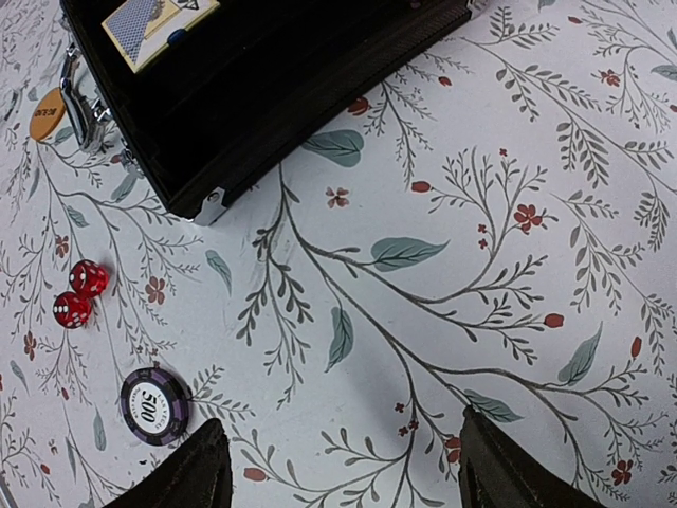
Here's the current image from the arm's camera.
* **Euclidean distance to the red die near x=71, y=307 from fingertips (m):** 0.16
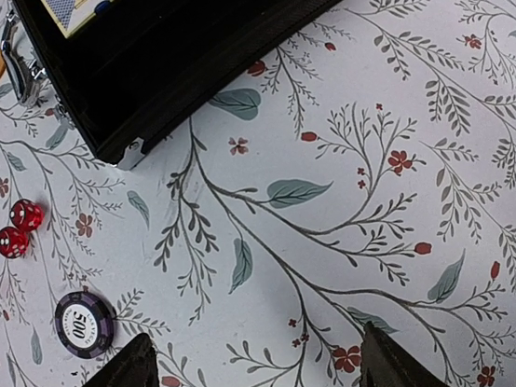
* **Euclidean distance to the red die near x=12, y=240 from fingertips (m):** 0.17
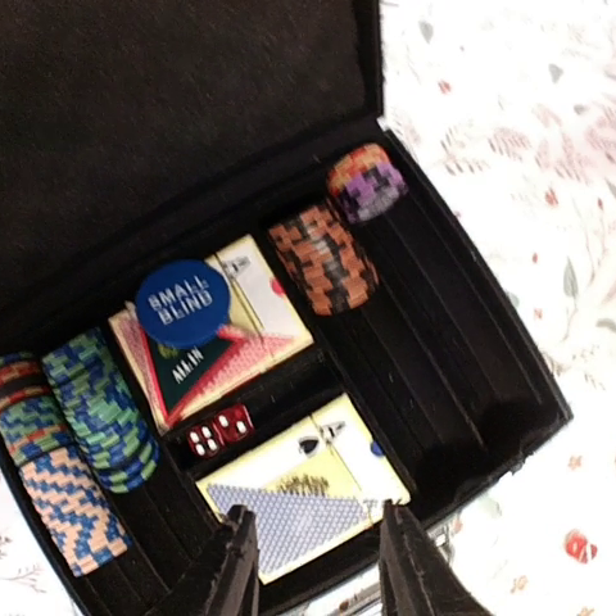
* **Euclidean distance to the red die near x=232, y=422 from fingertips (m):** 0.13
